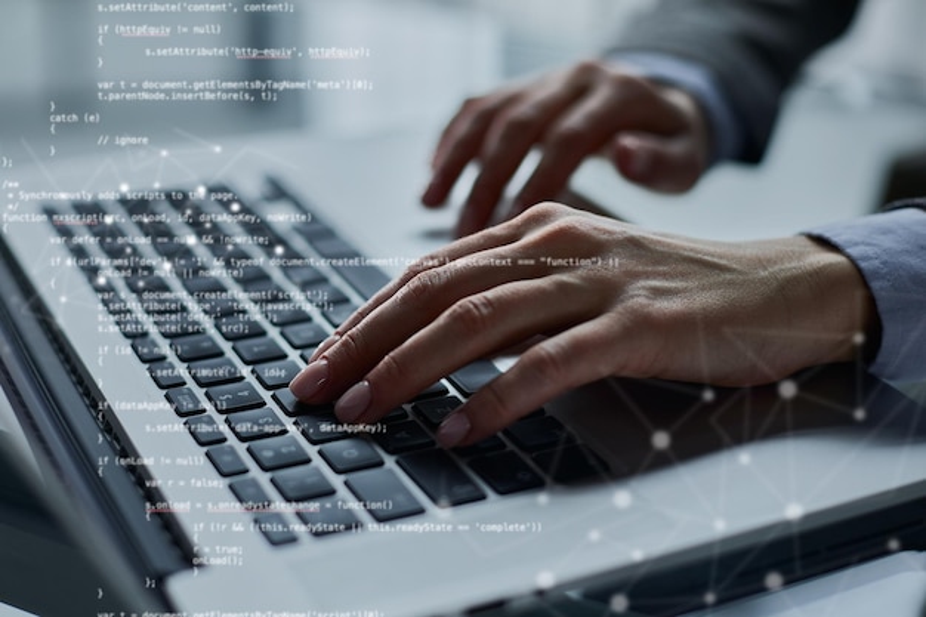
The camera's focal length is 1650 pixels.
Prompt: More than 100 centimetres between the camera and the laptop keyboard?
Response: No.

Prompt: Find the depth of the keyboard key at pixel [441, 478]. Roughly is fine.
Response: Around 49 centimetres.

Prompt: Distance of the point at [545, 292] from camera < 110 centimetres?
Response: Yes.

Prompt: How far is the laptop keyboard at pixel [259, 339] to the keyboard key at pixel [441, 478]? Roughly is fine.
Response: Around 10 centimetres.

